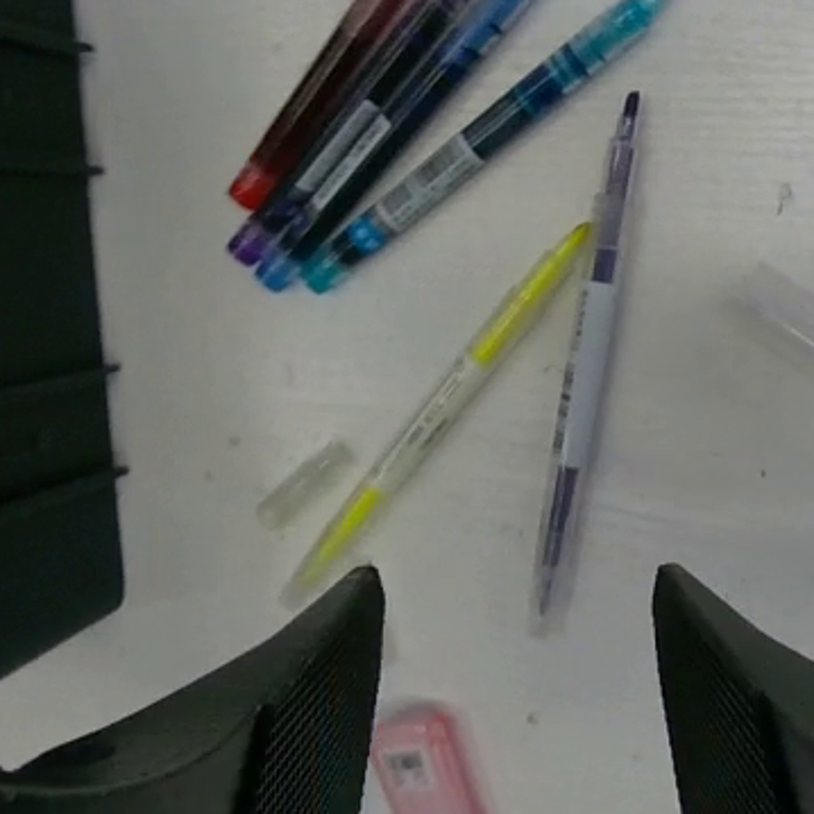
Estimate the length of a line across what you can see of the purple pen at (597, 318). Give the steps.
Physical size ≈ 14.5 cm
Edge pixels: (539, 631), (639, 94)
Apparent size = √((639 - 539)² + (631 - 94)²) = 546 px
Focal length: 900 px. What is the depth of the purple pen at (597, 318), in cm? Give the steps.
Depth = focal length × physical size / apparent size = 900 × 14.5 / 546 = 23.9 cm
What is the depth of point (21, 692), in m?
0.32
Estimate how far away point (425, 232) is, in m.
0.24
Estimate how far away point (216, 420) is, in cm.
27.1
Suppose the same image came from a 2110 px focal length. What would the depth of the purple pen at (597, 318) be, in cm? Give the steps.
Depth = focal length × physical size / apparent size = 2110 × 14.5 / 546 = 56.0 cm
